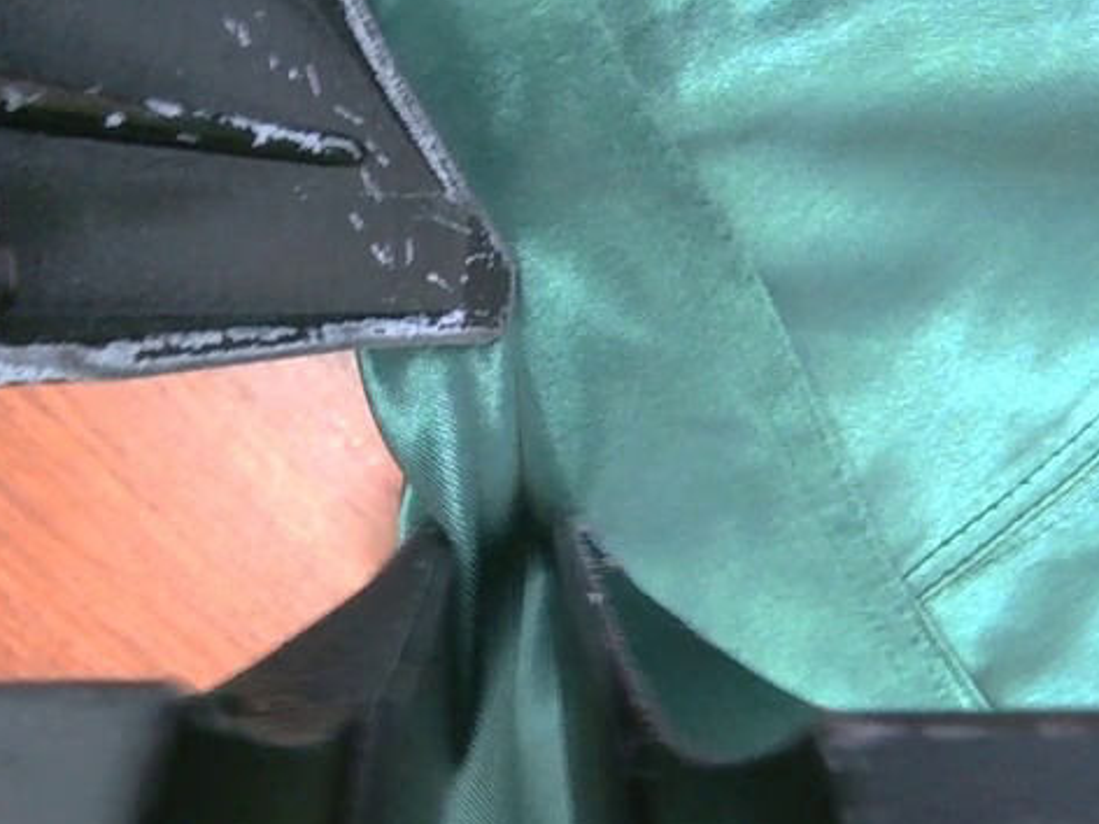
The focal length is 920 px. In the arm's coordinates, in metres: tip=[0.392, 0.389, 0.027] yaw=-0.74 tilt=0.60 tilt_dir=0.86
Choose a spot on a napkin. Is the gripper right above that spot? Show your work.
Napkin: at (867, 201)
Spot straight below the gripper: (504, 530)
Offset right in the image ≈ 0.055 m
Offset up in the image ≈ 0.052 m
Image right, in the arm's axes = (cos(yaw), sin(yaw)) = (cos(-0.74), sin(-0.74)) = (0.738, -0.674)
Image up, in the arm's axes = (-sin(yaw), cos(yaw)) = (0.674, 0.738)
Move = offset right · image right + offset up · image up = 0.055 · (0.738, -0.674) + 0.052 · (0.674, 0.738) = (0.076, 0.001) m
New position = tip + move = (0.392, 0.389) + (0.076, 0.001) = (0.468, 0.390) m
Distance to move = √(0.076² + 0.001²) = 0.076 m
Lined up (within 0.02 m)? 0.076 ≥ 0.02, so no
